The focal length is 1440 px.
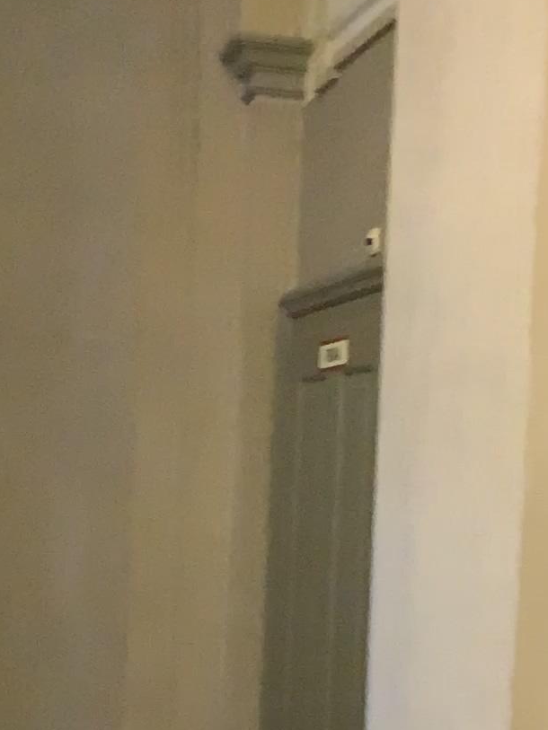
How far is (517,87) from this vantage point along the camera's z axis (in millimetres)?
2944

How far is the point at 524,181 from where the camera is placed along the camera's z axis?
2.89m

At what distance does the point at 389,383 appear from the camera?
342 cm

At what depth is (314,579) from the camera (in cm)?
470

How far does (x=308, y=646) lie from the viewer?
472 centimetres

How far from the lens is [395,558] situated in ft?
11.0

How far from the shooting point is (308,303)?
5002 mm
